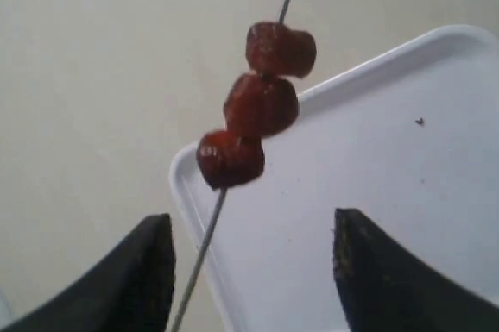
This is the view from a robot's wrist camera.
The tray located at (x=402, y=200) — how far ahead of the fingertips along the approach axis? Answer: 0.158 meters
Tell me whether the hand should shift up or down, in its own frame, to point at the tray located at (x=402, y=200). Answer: down
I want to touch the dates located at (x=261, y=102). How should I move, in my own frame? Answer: 0.004 meters to the right, 0.026 meters up and 0.051 meters forward
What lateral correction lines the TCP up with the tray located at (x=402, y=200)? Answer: 0.107 meters to the right
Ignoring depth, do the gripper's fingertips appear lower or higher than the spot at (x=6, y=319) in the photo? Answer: higher
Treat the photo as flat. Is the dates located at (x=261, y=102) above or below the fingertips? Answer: above
